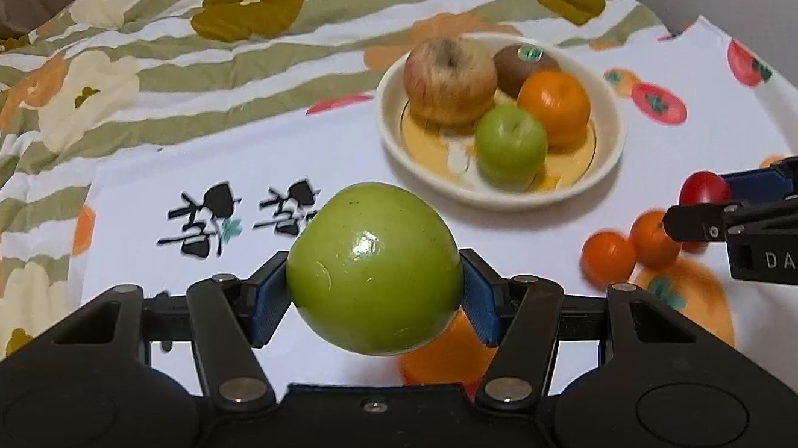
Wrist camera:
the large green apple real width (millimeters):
49
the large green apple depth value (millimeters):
115
